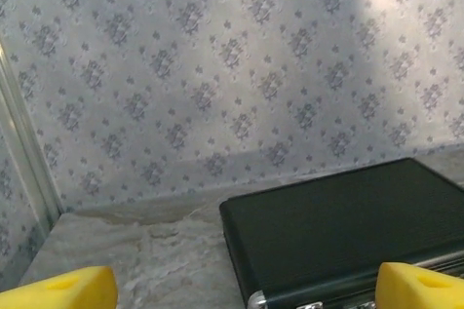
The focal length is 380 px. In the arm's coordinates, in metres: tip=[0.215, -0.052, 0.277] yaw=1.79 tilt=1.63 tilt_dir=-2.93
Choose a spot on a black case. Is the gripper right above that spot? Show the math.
Black case: at (308, 243)
Going straight down, the gripper lands: below the image
Gap right in the image ≈ 0.048 m
Gap up in the image ≈ 0.271 m
Image right, in the arm's axes = (cos(yaw), sin(yaw)) = (cos(1.79), sin(1.79)) = (-0.217, 0.976)
Image up, in the arm's axes = (-sin(yaw), cos(yaw)) = (-0.976, -0.217)
Move = gap right * image right + gap up * image up = 0.048 * (-0.217, 0.976) + 0.271 * (-0.976, -0.217) = (-0.275, -0.012) m
Goal = tip + move = (0.215, -0.052) + (-0.275, -0.012) = (-0.060, -0.064) m
Distance to move = sqrt((-0.275)^2 + (-0.012)^2) = 0.275 m
Lined up (within 0.02 m)? 0.275 >= 0.02, so no
